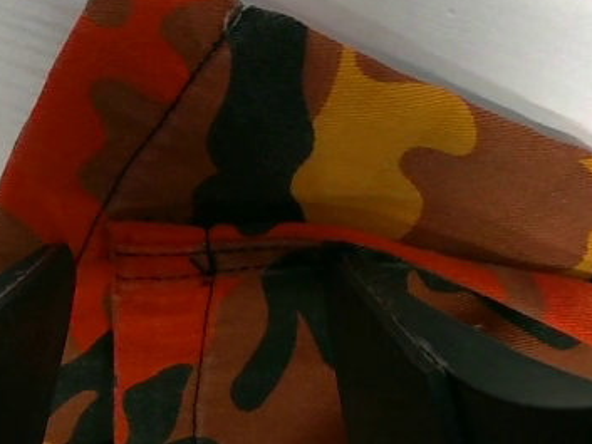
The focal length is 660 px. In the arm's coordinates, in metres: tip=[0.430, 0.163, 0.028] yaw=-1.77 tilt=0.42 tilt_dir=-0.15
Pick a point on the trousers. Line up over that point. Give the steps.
Trousers: pixel (247, 160)
Where the gripper would land: (199, 261)
Gap right in the image ≈ 0.010 m
Gap up in the image ≈ 0.026 m
Image right, in the arm's axes = (cos(yaw), sin(yaw)) = (cos(-1.77), sin(-1.77)) = (-0.198, -0.980)
Image up, in the arm's axes = (-sin(yaw), cos(yaw)) = (0.980, -0.198)
Move = gap right · image right + gap up · image up = 0.010 · (-0.198, -0.980) + 0.026 · (0.980, -0.198) = (0.024, -0.015) m
New position = tip + move = (0.430, 0.163) + (0.024, -0.015) = (0.454, 0.148) m
Length of the move = √(0.024² + (-0.015)²) = 0.028 m
Lined up before the move (within 0.02 m)? 0.028 ≥ 0.02, so no
